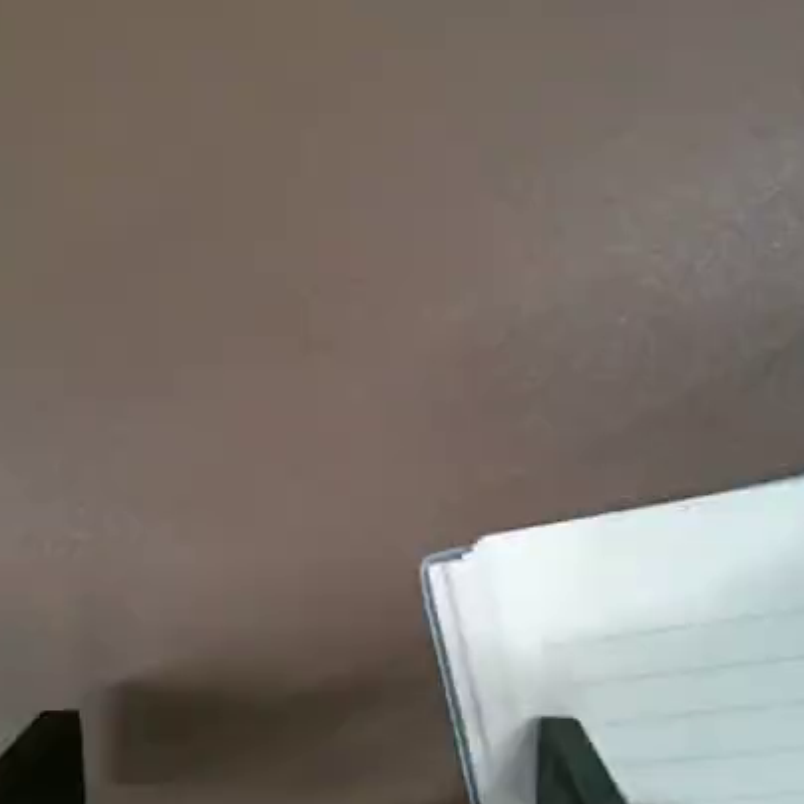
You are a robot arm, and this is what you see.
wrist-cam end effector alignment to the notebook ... Right by 3 in and up by 1 in.
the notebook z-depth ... 5 in.
